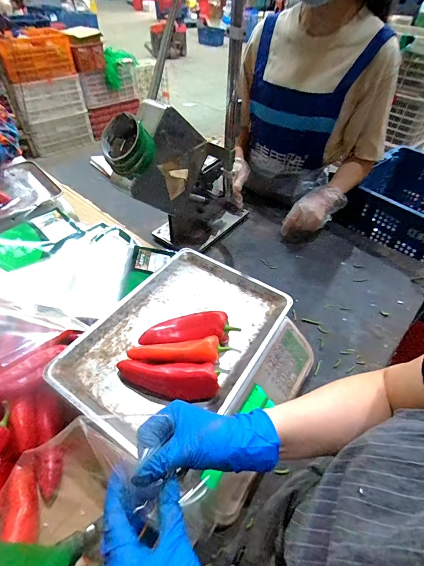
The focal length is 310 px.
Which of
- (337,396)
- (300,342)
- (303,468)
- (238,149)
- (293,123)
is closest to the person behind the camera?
(337,396)

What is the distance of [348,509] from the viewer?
0.833ft

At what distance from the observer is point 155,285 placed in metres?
0.565

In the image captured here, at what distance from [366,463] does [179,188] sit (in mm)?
579

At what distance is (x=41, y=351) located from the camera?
49.3cm

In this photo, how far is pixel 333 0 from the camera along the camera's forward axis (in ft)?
2.461

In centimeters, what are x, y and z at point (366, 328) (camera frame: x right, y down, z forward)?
(33.4, 9.8, 66.2)

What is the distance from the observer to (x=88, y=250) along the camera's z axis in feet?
2.346

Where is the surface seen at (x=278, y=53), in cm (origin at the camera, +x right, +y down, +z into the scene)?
(17.8, -61.6, 81.5)

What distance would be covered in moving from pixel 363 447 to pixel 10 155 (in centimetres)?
113.1

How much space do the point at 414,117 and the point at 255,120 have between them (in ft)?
6.758

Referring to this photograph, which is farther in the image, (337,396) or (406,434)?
(337,396)

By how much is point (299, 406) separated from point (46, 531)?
375 millimetres

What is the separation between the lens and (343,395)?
37.3 cm

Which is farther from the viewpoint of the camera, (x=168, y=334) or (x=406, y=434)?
(x=168, y=334)

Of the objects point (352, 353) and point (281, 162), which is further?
point (281, 162)

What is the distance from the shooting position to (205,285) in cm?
58.5

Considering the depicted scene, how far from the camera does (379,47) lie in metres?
0.722

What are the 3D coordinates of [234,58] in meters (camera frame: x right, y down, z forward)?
(0.041, -0.407, 0.553)

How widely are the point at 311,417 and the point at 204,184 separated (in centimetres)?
62.1

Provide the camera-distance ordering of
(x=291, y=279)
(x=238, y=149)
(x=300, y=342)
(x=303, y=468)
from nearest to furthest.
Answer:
(x=303, y=468), (x=300, y=342), (x=291, y=279), (x=238, y=149)

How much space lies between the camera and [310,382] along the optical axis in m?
0.573

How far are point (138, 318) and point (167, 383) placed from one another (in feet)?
0.479
